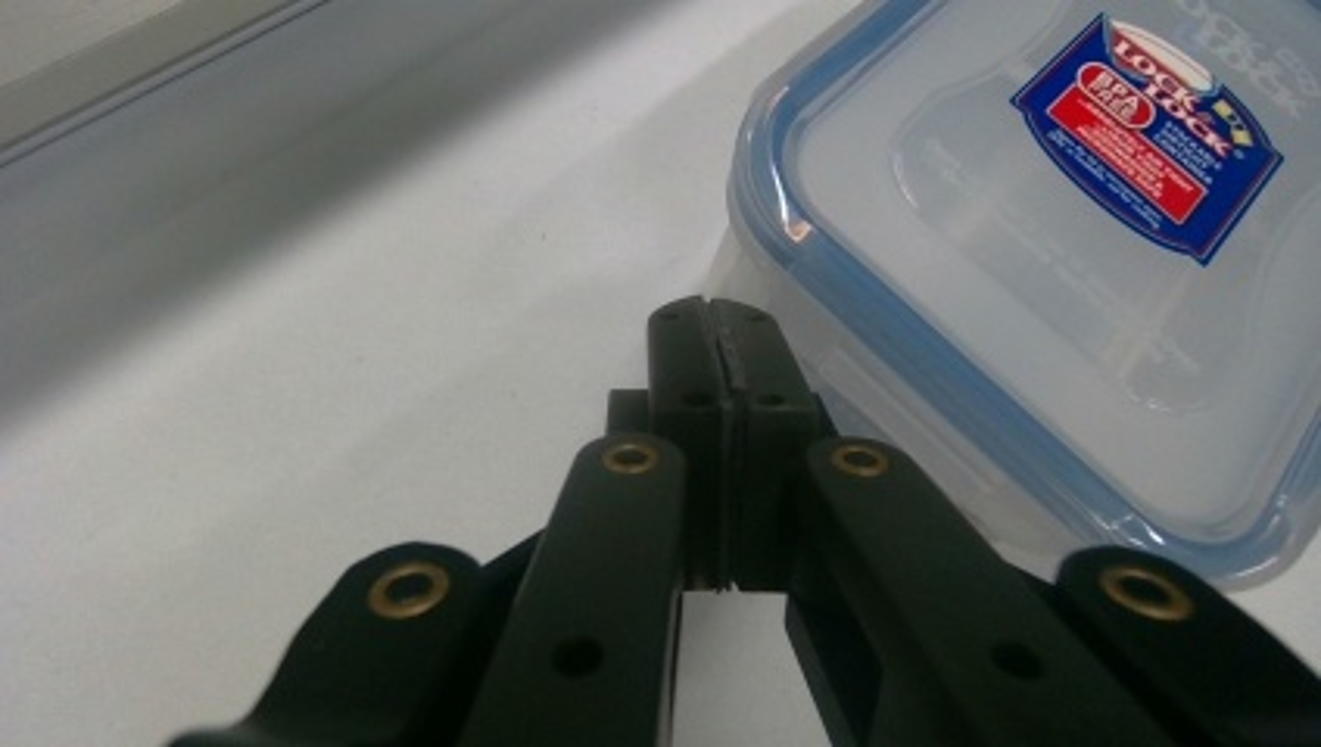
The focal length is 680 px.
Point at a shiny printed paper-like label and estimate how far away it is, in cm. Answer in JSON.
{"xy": [1148, 132], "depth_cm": 10.2}
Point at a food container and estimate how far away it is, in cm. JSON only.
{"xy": [1076, 266], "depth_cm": 9.2}
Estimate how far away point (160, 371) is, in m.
0.116
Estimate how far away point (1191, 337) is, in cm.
9.2
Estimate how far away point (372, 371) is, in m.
0.122
